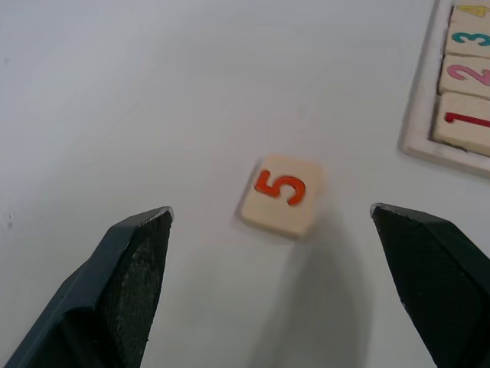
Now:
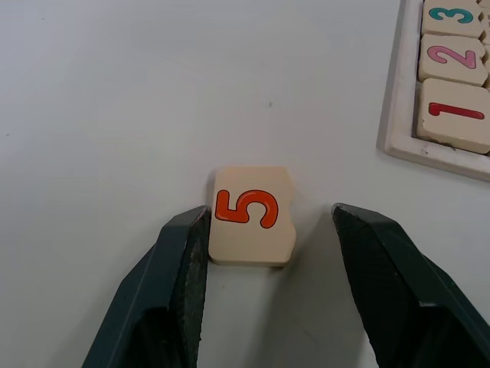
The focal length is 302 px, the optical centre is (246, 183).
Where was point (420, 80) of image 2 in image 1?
[439, 94]
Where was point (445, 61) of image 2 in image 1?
[463, 78]
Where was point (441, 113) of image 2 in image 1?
[455, 121]
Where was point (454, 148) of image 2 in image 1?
[466, 151]
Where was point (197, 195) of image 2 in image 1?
[242, 176]
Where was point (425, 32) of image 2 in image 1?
[447, 53]
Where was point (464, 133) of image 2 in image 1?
[475, 138]
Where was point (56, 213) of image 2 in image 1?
[131, 183]
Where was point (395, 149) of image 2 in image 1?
[413, 149]
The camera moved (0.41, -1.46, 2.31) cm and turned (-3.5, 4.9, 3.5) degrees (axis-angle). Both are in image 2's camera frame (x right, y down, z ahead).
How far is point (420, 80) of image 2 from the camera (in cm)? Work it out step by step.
Same point in image 1: (439, 94)
Lens distortion: small
Corrected for the turn = (439, 94) rotated by (3.5, -4.9, -3.5) degrees = (402, 68)
Disparity in x = 402 − 420 = -18 px
Pixels from centre = 402 − 246 = 156 px
Depth = (focal length × move right − pixels from centre × move ahead) / disparity = (302 × 0.41 − 156 × 2.31) / (-18) = (123.82 − 360.36) / (-18) = -236.54 / (-18) = 13.1 cm
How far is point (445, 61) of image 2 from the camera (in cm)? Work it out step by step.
Same point in image 1: (463, 78)
Lens distortion: small
Corrected for the turn = (463, 78) rotated by (3.5, -4.9, -3.5) degrees = (424, 51)
Disparity in x = 424 − 445 = -21 px
Pixels from centre = 424 − 246 = 178 px
Depth = (focal length × move right − pixels from centre × move ahead) / disparity = (302 × 0.41 − 178 × 2.31) / (-21) = (123.82 − 411.18) / (-21) = -287.36 / (-21) = 13.7 cm
